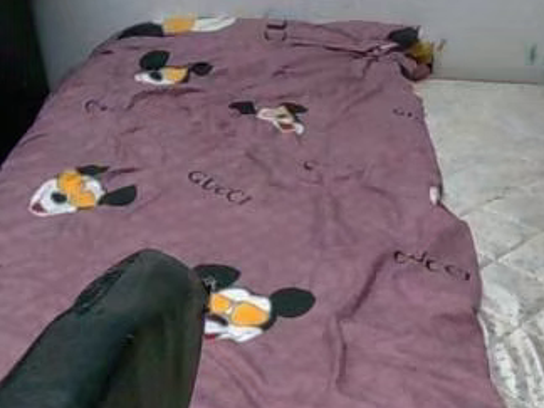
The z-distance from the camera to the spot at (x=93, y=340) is 7 centimetres.
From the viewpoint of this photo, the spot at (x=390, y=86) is 124 centimetres away.
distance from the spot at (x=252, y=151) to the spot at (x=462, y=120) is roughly 40 centimetres
